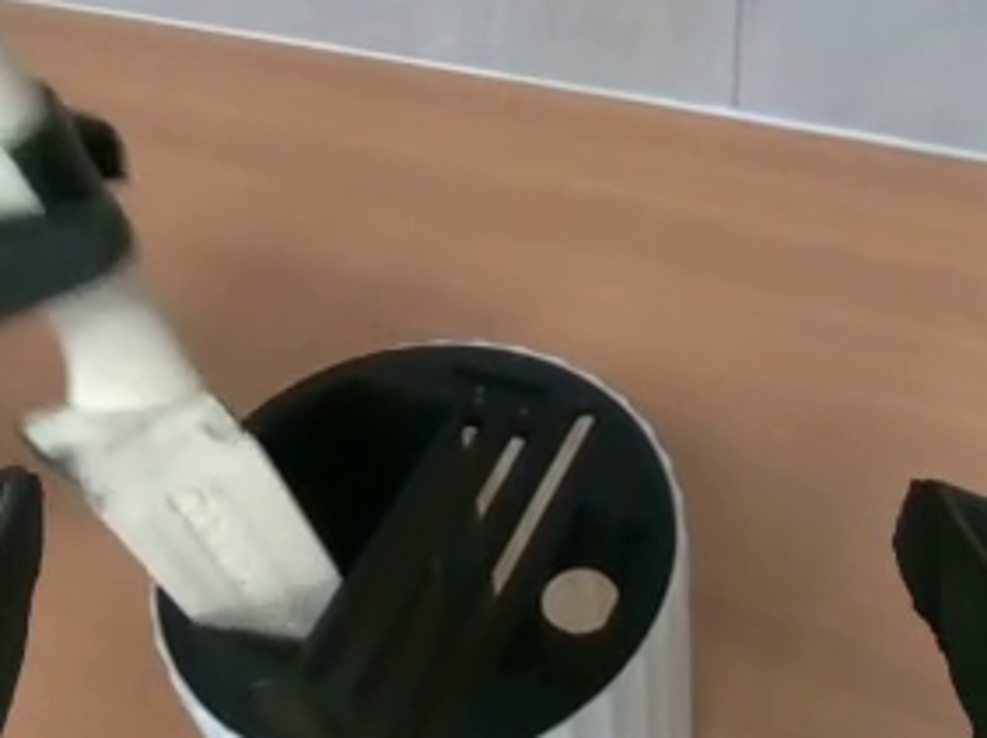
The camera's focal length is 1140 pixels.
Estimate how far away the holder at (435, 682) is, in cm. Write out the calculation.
Actual span ≈ 13.7 cm
Endpoints: (178, 690), (689, 675)
Span in pixels = √((689 − 178)² + (690 − 675)²) = 511 px
Depth = focal length × actual span ÷ span in pixels = 1140 × 13.7 ÷ 511 = 30.6 cm
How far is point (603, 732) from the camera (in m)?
0.28
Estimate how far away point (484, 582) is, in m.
0.30
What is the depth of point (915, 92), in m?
0.64
